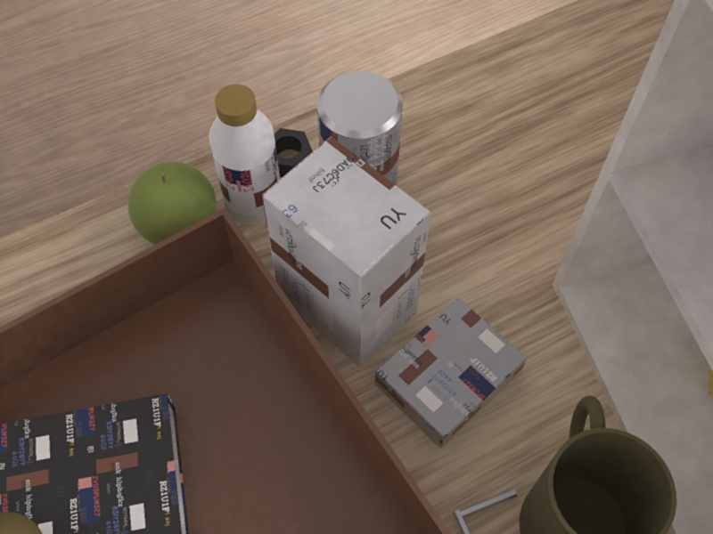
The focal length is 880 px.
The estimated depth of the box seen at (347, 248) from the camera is 56.8 cm.
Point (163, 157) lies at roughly 157.9 cm from the camera.
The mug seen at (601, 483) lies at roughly 64.1 cm from the camera.
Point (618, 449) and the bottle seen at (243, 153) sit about 34.6 cm from each other.
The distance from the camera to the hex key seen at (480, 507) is 63.7 cm.
